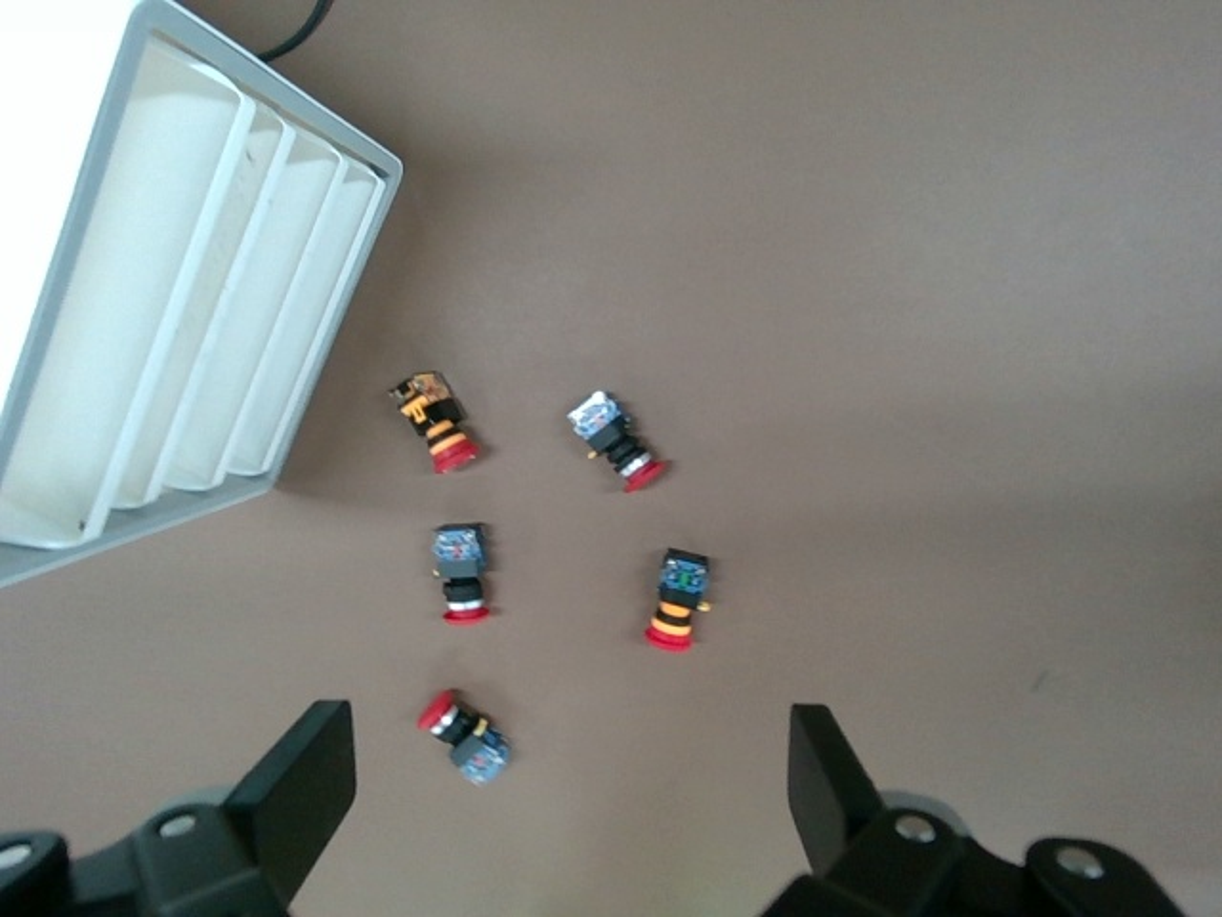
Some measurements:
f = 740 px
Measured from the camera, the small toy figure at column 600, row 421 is 55.9 centimeters away.
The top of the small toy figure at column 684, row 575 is 3.1 centimeters above the work surface.
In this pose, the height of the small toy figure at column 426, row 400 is 3.7 centimeters.
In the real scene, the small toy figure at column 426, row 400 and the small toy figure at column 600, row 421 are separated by 13.3 centimeters, point to point.
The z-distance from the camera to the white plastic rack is 39.2 centimeters.
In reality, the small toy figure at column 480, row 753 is 3.8 centimeters wide.
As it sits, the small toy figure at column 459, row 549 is 3.0 centimeters tall.
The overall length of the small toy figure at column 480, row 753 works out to 8.0 centimeters.
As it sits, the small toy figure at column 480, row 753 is 2.8 centimeters tall.
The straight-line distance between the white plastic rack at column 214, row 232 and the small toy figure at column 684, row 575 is 38.3 centimeters.
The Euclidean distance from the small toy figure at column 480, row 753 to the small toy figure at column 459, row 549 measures 17.6 centimeters.
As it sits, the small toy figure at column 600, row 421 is 3.0 centimeters tall.
